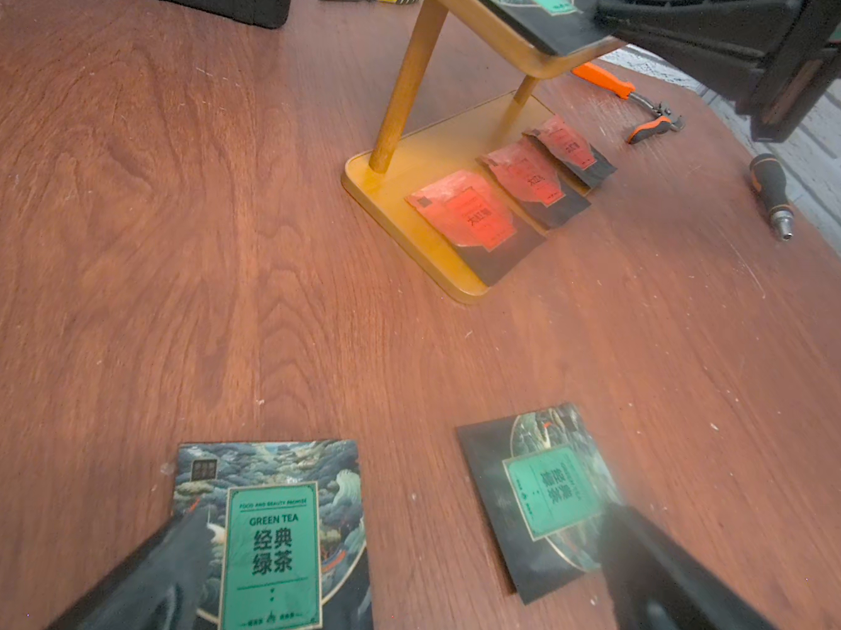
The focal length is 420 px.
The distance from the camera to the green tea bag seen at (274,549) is 17.3 cm.
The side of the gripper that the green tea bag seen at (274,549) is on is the left.
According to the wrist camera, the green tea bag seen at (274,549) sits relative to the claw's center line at 8.1 cm down.
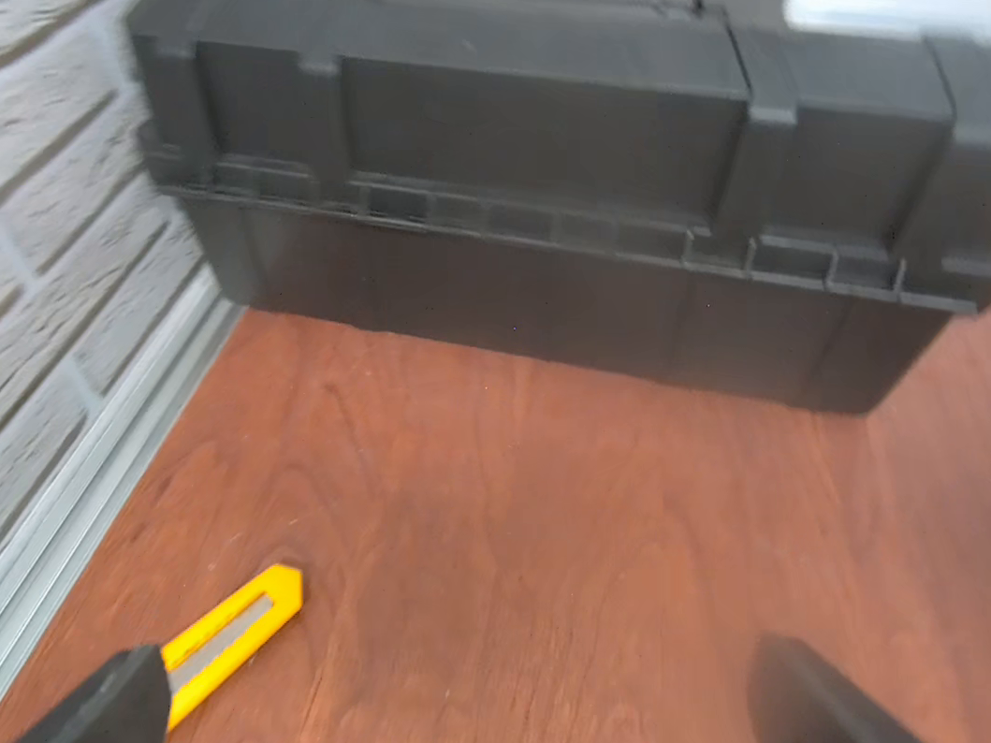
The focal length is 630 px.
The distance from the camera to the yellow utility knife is 27.9 cm.
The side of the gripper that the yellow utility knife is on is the left.
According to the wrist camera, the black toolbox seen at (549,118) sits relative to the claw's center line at 3.4 cm up.
